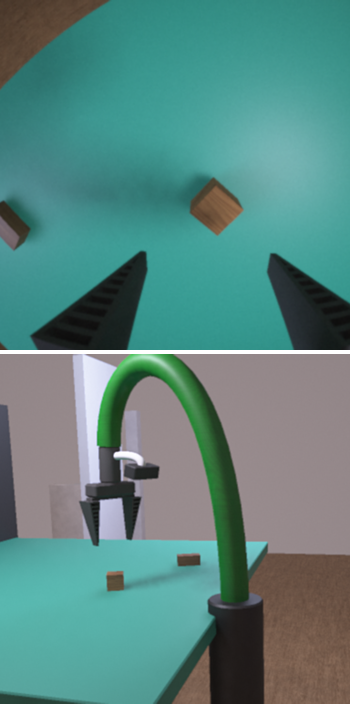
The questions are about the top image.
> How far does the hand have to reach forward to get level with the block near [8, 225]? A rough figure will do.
7 cm
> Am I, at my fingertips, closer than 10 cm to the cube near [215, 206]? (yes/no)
yes
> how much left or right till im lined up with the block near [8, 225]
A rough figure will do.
left 22 cm
